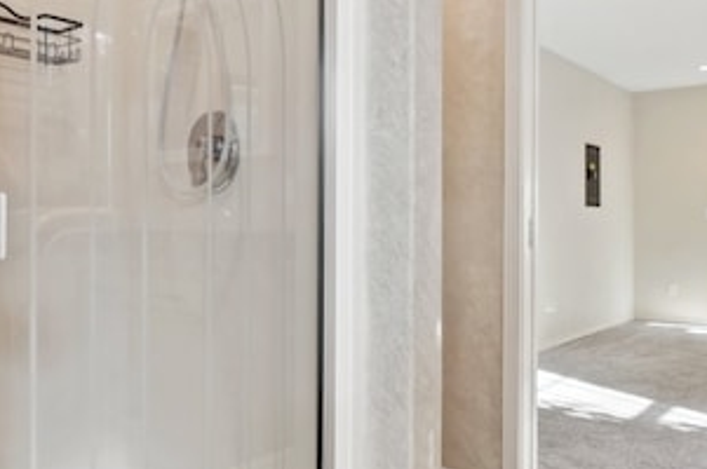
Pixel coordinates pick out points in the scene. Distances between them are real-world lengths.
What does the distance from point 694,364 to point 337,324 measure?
448 cm

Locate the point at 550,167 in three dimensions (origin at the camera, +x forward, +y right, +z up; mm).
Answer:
(6099, 1748, 600)

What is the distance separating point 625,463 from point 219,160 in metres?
2.42

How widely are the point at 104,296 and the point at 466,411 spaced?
159 centimetres

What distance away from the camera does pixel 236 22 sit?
142 centimetres

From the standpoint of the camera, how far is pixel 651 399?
4103 millimetres

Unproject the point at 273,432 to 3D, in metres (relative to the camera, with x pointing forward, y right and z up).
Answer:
(1.50, -0.17, -0.43)

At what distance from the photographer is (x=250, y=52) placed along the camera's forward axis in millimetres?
1437

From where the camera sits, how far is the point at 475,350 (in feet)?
8.14

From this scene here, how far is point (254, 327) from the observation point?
148 cm

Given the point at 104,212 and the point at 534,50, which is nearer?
the point at 104,212

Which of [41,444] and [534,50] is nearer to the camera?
[41,444]

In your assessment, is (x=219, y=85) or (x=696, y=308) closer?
(x=219, y=85)

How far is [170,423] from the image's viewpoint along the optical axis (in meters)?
1.38

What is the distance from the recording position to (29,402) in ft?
4.03

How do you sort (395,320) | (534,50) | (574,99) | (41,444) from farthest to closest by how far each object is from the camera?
1. (574,99)
2. (534,50)
3. (395,320)
4. (41,444)

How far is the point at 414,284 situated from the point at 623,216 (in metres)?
6.64

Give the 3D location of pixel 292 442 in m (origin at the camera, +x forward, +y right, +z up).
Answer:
(1.53, -0.14, -0.46)

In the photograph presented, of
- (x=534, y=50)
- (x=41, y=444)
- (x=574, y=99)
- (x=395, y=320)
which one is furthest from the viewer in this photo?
(x=574, y=99)

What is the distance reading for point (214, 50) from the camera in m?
1.39

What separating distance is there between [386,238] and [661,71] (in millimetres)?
6089

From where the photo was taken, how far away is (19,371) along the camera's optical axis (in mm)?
1231

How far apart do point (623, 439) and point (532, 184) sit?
1593mm
